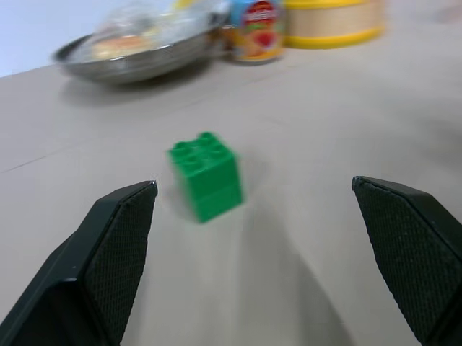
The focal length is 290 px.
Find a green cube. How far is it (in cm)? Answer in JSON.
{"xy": [205, 174], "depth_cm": 15.5}
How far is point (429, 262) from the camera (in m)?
0.064
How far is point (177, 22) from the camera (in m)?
0.348
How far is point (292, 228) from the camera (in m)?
0.159
